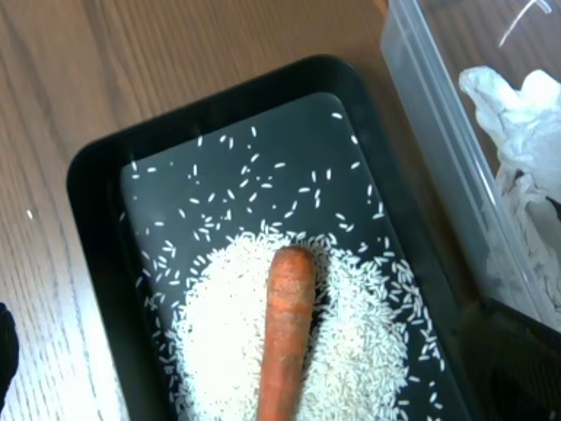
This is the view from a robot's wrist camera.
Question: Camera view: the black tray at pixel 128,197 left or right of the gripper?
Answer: Left, I think.

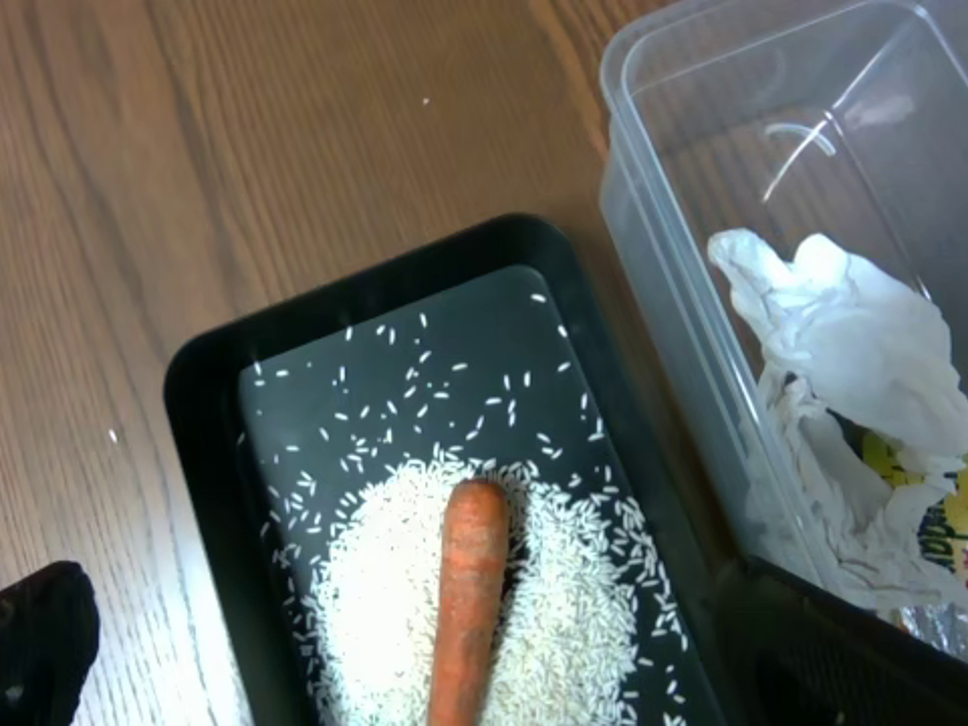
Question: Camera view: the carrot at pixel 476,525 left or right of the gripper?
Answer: Right, I think.

